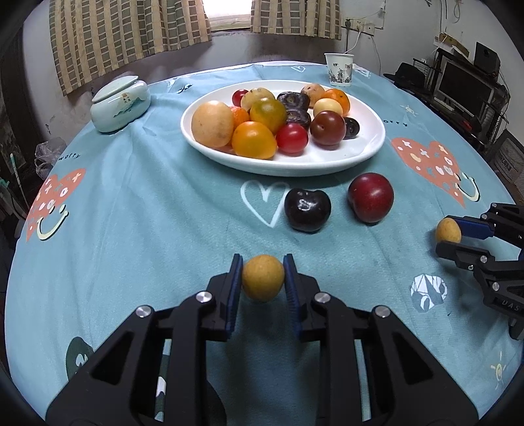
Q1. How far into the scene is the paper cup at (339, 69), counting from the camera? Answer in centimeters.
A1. Around 35.6cm.

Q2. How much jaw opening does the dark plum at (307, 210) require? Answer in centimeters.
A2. Around 3.5cm.

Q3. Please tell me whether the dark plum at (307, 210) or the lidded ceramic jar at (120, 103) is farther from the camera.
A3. The lidded ceramic jar.

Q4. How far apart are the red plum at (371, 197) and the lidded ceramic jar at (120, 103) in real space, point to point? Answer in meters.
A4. Around 0.399m.

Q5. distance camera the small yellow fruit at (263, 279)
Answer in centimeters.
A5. Around 10.2cm.

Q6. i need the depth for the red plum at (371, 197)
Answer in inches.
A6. Around 5.3in.

